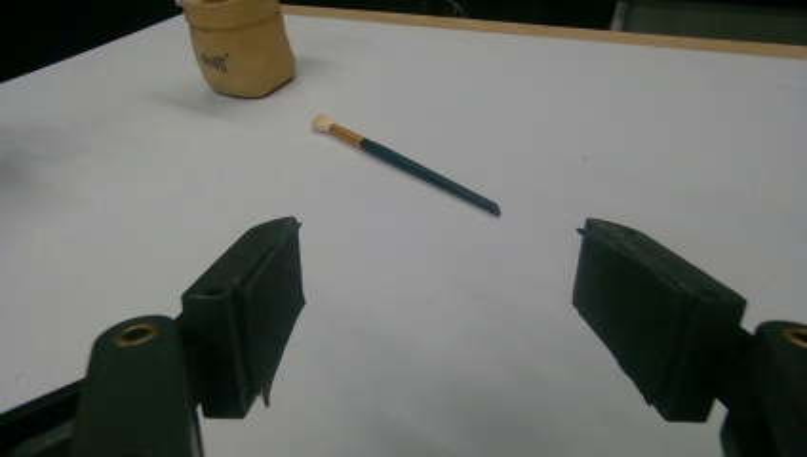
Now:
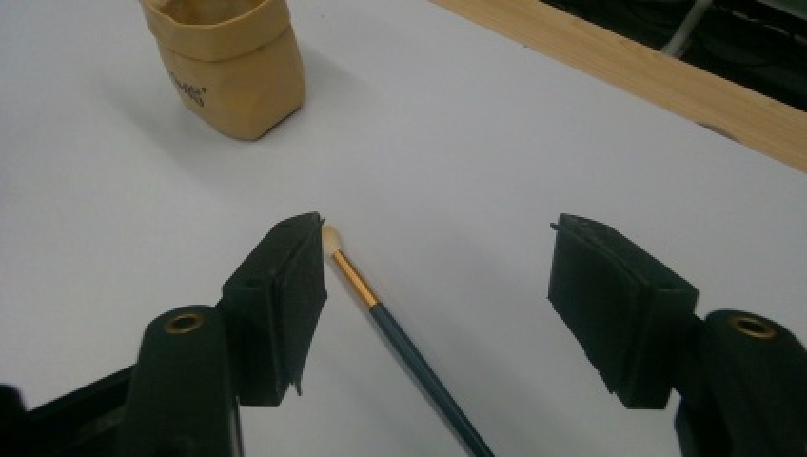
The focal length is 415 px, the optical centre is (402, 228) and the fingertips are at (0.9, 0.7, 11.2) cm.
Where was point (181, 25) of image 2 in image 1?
[212, 2]
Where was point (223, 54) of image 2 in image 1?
[240, 22]
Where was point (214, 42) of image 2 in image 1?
[233, 12]
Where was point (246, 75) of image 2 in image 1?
[255, 40]
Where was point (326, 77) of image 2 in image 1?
[310, 63]
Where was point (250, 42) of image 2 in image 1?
[257, 14]
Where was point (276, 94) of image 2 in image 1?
[276, 60]
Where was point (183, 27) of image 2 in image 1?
[213, 3]
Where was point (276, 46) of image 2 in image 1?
[273, 22]
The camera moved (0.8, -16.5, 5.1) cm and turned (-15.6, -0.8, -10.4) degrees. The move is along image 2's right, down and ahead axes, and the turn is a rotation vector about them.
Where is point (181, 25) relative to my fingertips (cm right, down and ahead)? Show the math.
In image 1: (212, 2)
Lens distortion: small
With the camera's turn undone = (212, 2) rotated by (15.6, 0.8, 10.4) degrees = (240, -214)
Shift in y = -214 - 25 = -239 px
Pixels from centre = -214 - 228 = -442 px
Depth = (focal length * move down - pixels from centre * move ahead) / shift = (415 * (-16.5) - (-442) * 5.1) / (-239) = (-6847.5 - (-2254.2)) / (-239) = -4593.3 / (-239) = 19.2 cm
Right of the camera = (x - centre x) * depth / focal length = (181 - 402) * 19.2 / 415 = -10.2 cm
Down from the camera = (y - centre y) * depth / focal length = (25 - 228) * 19.2 / 415 = -9.4 cm
From the fingertips = (right, down, depth) - fingertips = (-10.2, -9.4, 19.2) - (0.9, 0.7, 11.2) = (-11.1, -10.1, 8.0) cm
Between the fingers? no
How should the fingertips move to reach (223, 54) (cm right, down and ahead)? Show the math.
In image 1: (240, 22)
Lens distortion: small
With the camera's turn undone = (240, 22) rotated by (15.6, 0.8, 10.4) degrees = (272, -177)
Shift in y = -177 - 54 = -231 px
Pixels from centre = -177 - 228 = -405 px
Depth = (focal length * move down - pixels from centre * move ahead) / shift = (415 * (-16.5) - (-405) * 5.1) / (-231) = (-6847.5 - (-2065.5)) / (-231) = -4782 / (-231) = 20.7 cm
Right of the camera = (x - centre x) * depth / focal length = (223 - 402) * 20.7 / 415 = -8.9 cm
Down from the camera = (y - centre y) * depth / focal length = (54 - 228) * 20.7 / 415 = -8.7 cm
From the fingertips = (right, down, depth) - fingertips = (-8.9, -8.7, 20.7) - (0.9, 0.7, 11.2) = (-9.8, -9.4, 9.5) cm
Between the fingers? no
